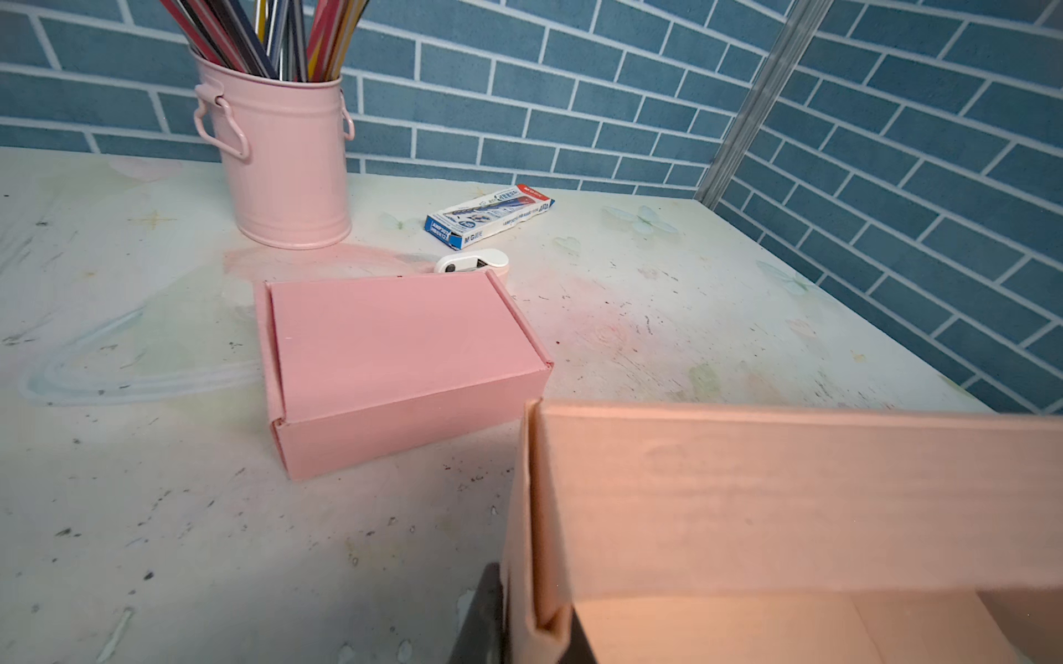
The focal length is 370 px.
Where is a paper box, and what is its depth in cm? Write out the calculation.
Position in the image: (400, 363)
Edge pixels: (265, 383), (545, 351)
Apparent span = √((545 − 265)² + (383 − 351)²) = 282 px
Real span ≈ 15.3 cm
Depth = focal length × real span ÷ apparent span = 370 × 15.3 ÷ 282 = 20.1 cm
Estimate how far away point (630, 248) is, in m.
0.494
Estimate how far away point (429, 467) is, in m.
0.216
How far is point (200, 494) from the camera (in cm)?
17.9
